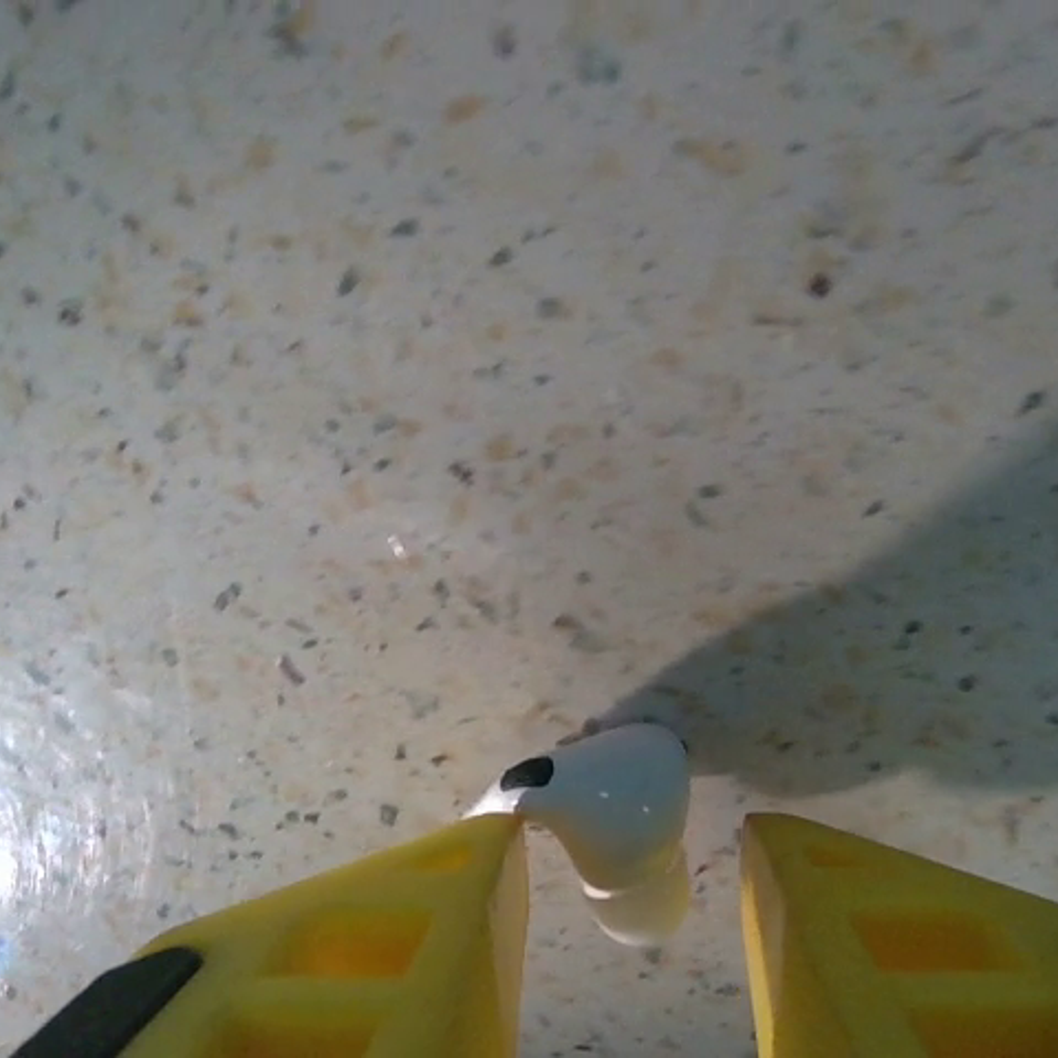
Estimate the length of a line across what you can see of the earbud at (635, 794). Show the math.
True size: about 1.8 cm
Opposite edges: (575, 867), (682, 740)
Apparent size = sqrt((682 - 575)^2 + (867 - 740)^2) = 166 px
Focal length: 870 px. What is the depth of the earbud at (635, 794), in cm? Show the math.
Distance from the camera = focal length * true size / apparent size = 870 * 1.8 / 166 = 9.4 cm
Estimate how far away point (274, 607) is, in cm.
10.2
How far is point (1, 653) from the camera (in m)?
0.114
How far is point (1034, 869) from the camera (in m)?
0.095
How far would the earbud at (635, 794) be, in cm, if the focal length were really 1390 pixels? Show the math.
Distance from the camera = focal length * true size / apparent size = 1390 * 1.8 / 166 = 15.1 cm
